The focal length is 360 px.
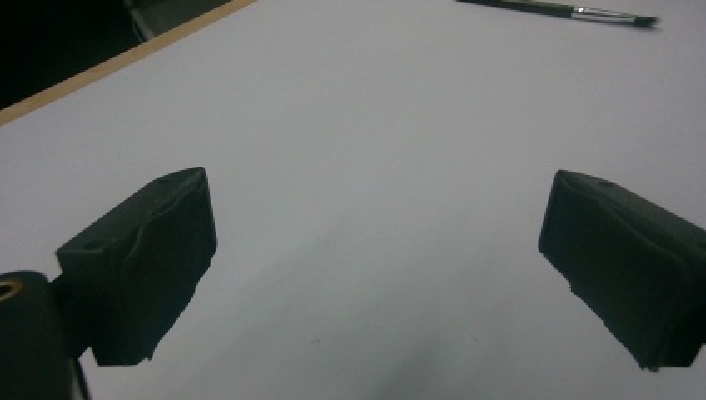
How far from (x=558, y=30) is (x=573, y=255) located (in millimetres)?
252

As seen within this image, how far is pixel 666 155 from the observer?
178 millimetres

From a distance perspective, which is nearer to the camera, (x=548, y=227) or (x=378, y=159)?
(x=548, y=227)

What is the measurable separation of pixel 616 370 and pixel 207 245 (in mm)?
141

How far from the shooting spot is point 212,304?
17.0 centimetres

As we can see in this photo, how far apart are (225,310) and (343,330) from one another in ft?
0.19

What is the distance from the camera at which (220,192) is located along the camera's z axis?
0.22m

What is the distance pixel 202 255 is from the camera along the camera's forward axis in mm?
86

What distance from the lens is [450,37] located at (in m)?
0.29

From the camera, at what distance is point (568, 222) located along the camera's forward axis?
0.08 meters

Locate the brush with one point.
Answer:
(558, 9)

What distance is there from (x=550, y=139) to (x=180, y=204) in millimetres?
192

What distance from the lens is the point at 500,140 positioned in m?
0.20

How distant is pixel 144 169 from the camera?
0.25 meters

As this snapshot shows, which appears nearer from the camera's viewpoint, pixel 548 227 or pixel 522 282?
pixel 548 227

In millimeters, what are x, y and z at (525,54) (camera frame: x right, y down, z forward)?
(122, -104, 255)

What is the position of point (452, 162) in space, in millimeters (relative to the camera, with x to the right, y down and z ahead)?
(55, -21, 199)

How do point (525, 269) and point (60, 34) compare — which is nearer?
point (525, 269)
